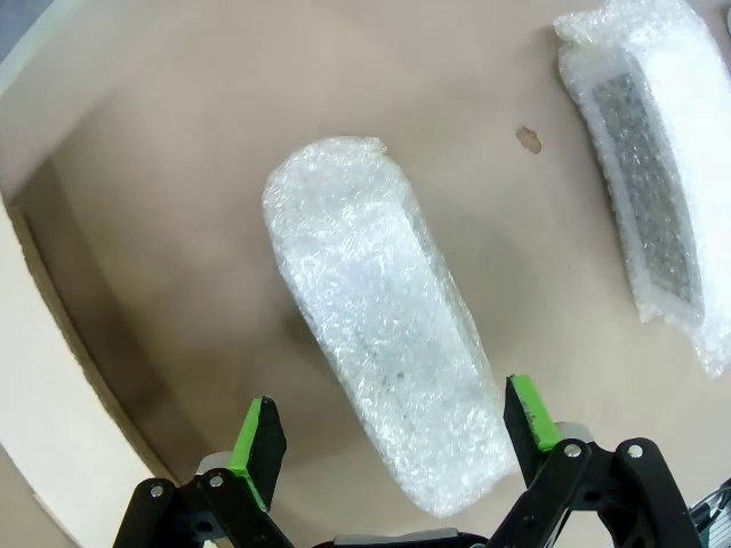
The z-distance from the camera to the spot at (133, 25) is 196 millimeters.
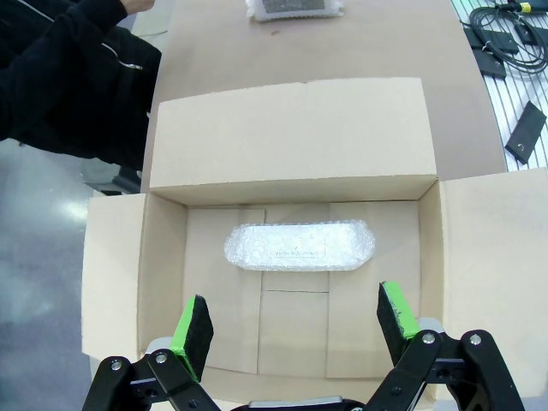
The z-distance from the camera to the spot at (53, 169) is 1822 millimeters.
